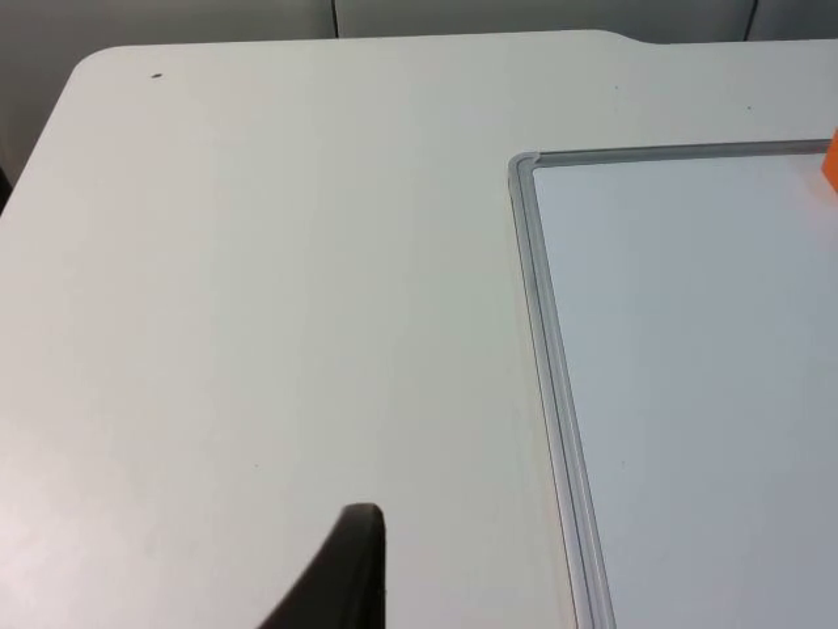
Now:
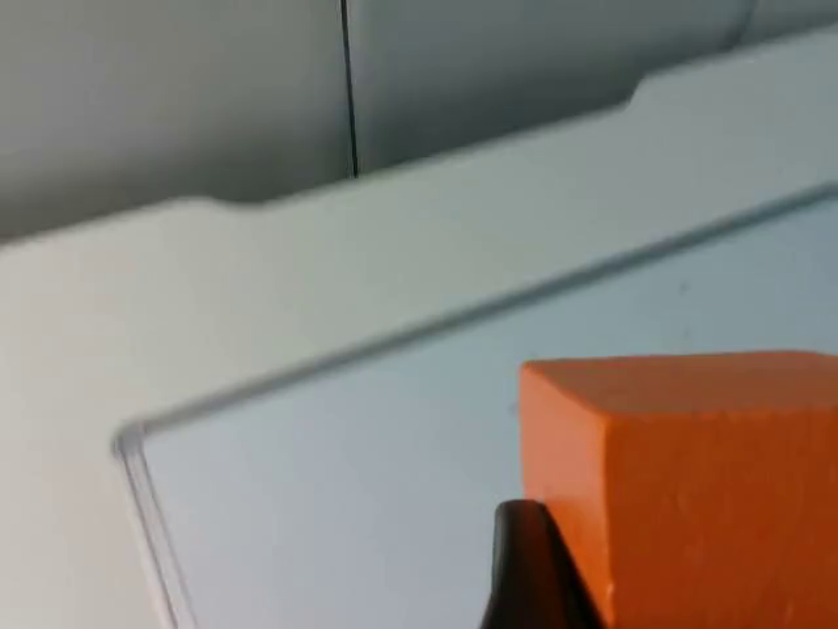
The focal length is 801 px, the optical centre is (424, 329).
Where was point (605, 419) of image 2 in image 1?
out of view
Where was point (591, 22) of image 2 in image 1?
out of view
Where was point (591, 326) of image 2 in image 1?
out of view
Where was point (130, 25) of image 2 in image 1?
out of view
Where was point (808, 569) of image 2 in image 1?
out of view
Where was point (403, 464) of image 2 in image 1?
[758, 204]
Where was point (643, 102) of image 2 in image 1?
out of view
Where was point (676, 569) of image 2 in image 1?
out of view
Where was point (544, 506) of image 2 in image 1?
on the gripper
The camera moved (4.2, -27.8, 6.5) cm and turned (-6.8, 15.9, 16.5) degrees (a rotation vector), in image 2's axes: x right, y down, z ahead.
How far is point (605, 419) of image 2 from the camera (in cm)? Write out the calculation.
In image 1: out of view, so can't triangulate
Depth by eye ≈ 9.0 cm
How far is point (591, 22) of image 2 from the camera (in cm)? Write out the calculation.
In image 1: out of view, so can't triangulate
Depth by eye ≈ 67.5 cm
